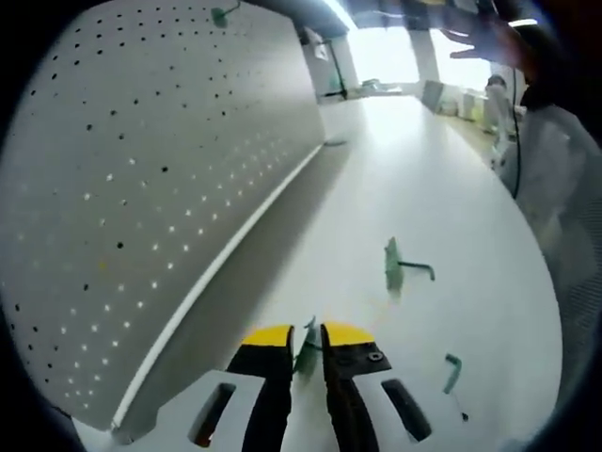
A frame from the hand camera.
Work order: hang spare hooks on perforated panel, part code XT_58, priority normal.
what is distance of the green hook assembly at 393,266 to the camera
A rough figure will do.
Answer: roughly 16 cm
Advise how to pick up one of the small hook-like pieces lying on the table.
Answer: Grip it gently by its flatter green part and keep clear of the thin bent rod.
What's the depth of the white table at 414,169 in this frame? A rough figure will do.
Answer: roughly 28 cm
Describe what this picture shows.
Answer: A wrist-camera view shows a gripper over a long white table with several small green hook-like pieces on it, beside an upright board full of holes.
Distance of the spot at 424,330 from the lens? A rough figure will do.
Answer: roughly 11 cm
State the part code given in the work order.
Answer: The part code is XT_58.
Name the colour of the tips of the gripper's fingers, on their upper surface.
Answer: Yellow and black
